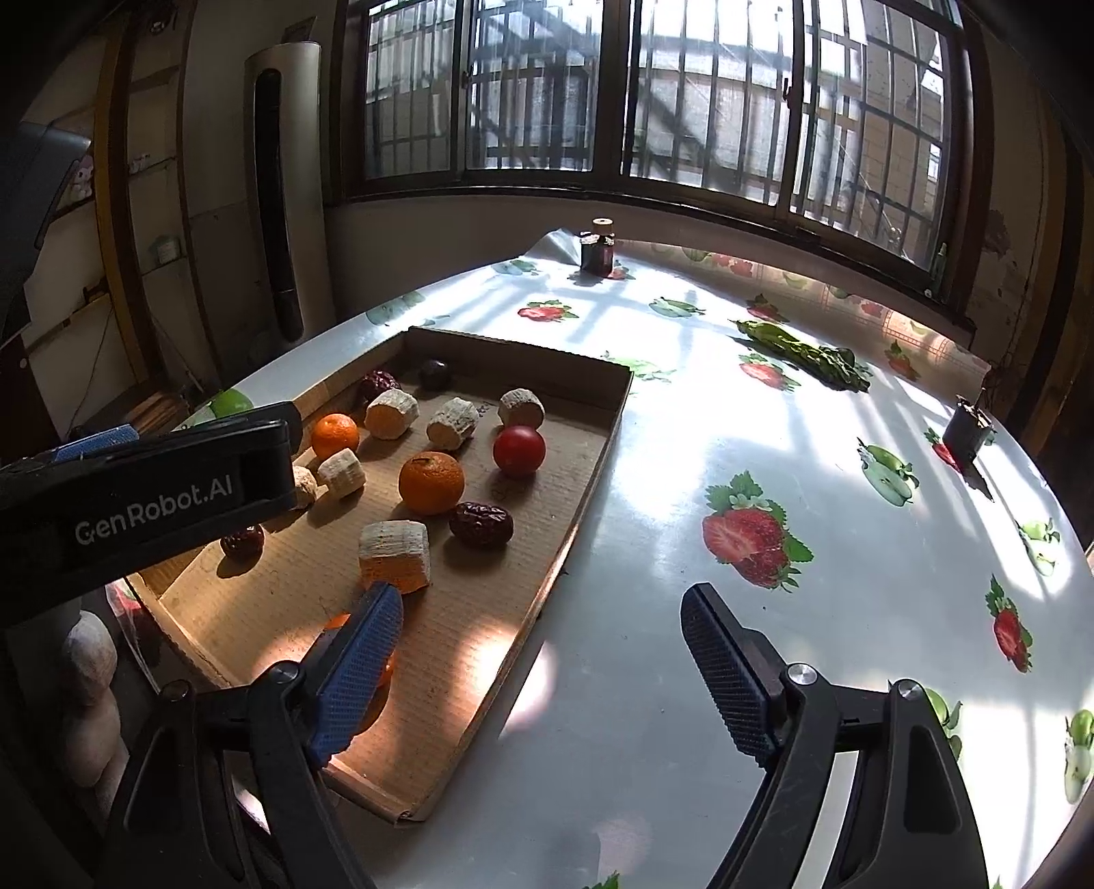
[INFO] the red tomato located at (518,448) est. width: 30 mm
[INFO] the shallow cardboard tray observed depth: 159 mm
[INFO] distance from the shallow cardboard tray located at (233,621) to the pale root chunk located at (393,550): 101 mm
[INFO] nearest to cam (the red tomato located at (518,448)|the pale root chunk located at (393,550)): the pale root chunk
